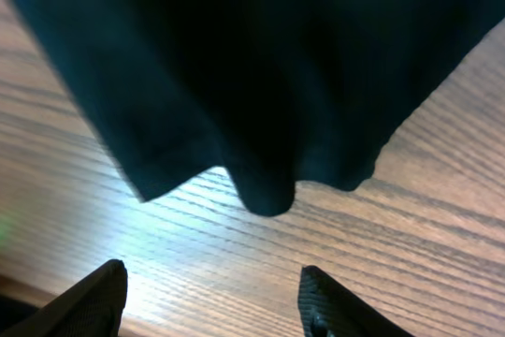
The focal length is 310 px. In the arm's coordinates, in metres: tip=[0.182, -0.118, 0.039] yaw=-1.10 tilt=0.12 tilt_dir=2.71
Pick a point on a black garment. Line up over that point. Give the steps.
Black garment: pixel (268, 88)
Spot straight below the gripper: (223, 187)
Offset right in the picture: about 0.015 m
Offset up in the picture: about 0.050 m
Picture right, in the arm's axes = (cos(yaw), sin(yaw)) = (cos(-1.10), sin(-1.10)) = (0.454, -0.891)
Picture up, in the arm's axes = (-sin(yaw), cos(yaw)) = (0.891, 0.454)
Move = offset right * picture right + offset up * picture up = 0.015 * (0.454, -0.891) + 0.050 * (0.891, 0.454) = (0.051, 0.009) m
New position = tip + move = (0.182, -0.118) + (0.051, 0.009) = (0.233, -0.109) m
Length of the move = sqrt(0.051^2 + 0.009^2) = 0.052 m
Lined up before the move (within 0.02 m)? 0.052 >= 0.02, so no
